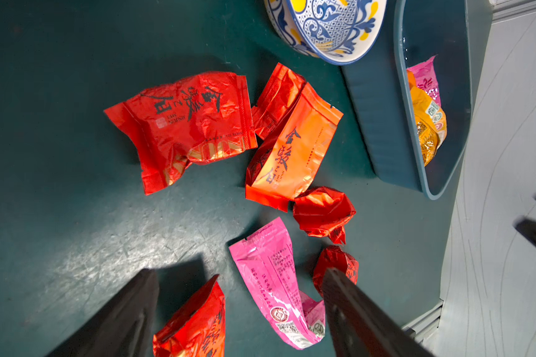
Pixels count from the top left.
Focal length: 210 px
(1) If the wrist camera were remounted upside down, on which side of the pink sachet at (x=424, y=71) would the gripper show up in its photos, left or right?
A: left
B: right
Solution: B: right
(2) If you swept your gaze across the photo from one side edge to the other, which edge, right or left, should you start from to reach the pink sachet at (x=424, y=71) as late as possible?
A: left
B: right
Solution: A: left
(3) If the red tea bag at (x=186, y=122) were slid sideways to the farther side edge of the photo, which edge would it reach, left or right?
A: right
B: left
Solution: A: right
